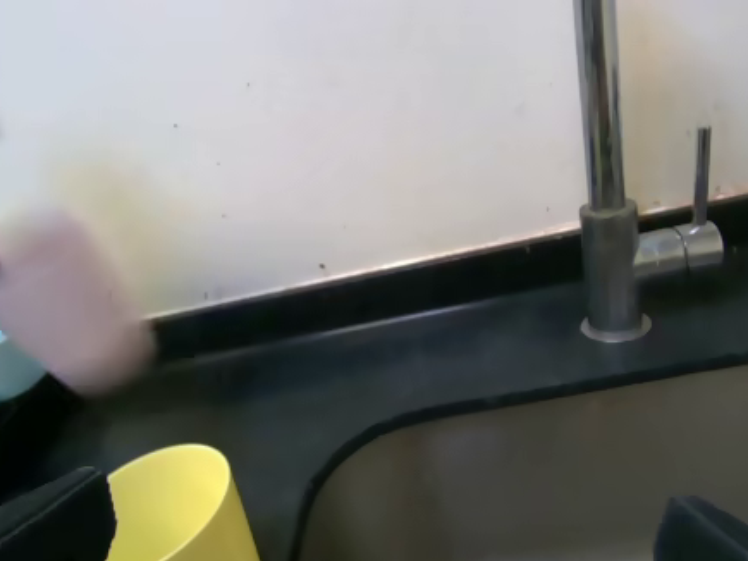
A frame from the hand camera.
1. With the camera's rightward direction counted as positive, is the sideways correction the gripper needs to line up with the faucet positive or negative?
Positive
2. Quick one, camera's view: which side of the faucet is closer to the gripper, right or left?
Left
